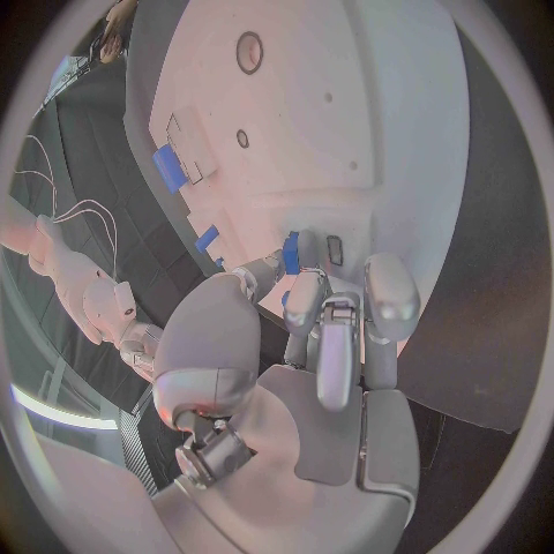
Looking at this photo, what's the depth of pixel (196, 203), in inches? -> Around 9.4 inches.
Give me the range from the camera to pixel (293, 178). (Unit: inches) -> Around 3.9 inches.
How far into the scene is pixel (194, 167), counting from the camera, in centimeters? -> Around 14.2 centimeters.
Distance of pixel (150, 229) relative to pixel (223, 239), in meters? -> Around 0.950 meters.
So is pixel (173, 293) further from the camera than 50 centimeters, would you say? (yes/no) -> Yes.
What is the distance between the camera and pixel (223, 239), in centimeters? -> Around 22.9 centimeters.
